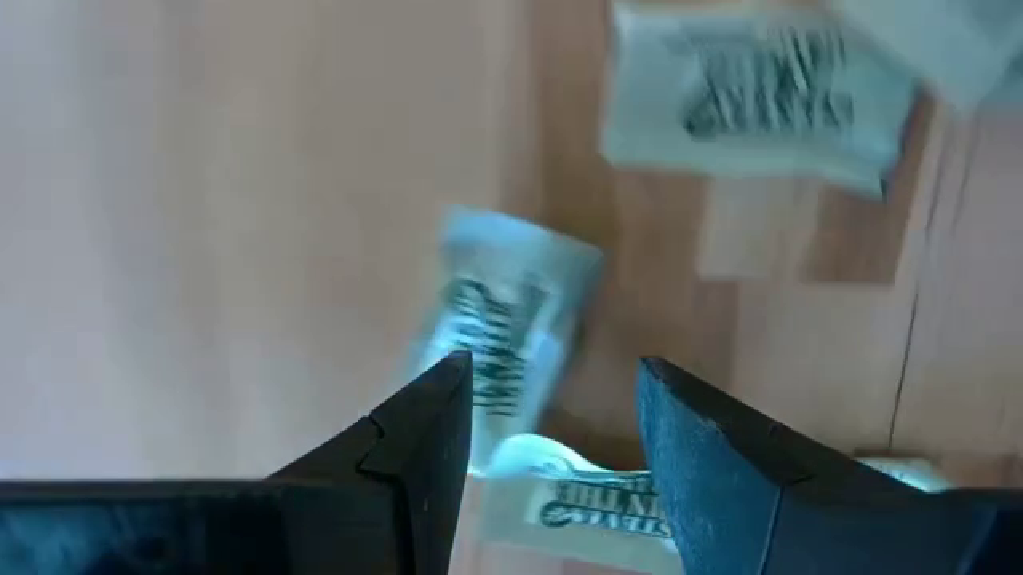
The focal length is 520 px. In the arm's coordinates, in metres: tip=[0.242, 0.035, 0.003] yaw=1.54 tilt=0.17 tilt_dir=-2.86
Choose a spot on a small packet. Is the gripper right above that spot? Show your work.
Small packet: pixel (520, 269)
Going straight down, the gripper lands at: (561, 364)
Offset right in the image ≈ -0.010 m
Offset up in the image ≈ 0.023 m
Image right, in the arm's axes = (cos(yaw), sin(yaw)) = (cos(1.54), sin(1.54)) = (0.031, 1.000)
Image up, in the arm's axes = (-sin(yaw), cos(yaw)) = (-1.000, 0.031)
Move = offset right × image right + offset up × image up = -0.010 × (0.031, 1.000) + 0.023 × (-1.000, 0.031) = (-0.023, -0.009) m
New position = tip + move = (0.242, 0.035) + (-0.023, -0.009) = (0.219, 0.026) m
Distance to move = √((-0.023)² + (-0.009)²) = 0.025 m
Lined up (within 0.02 m)? 0.025 ≥ 0.02, so no
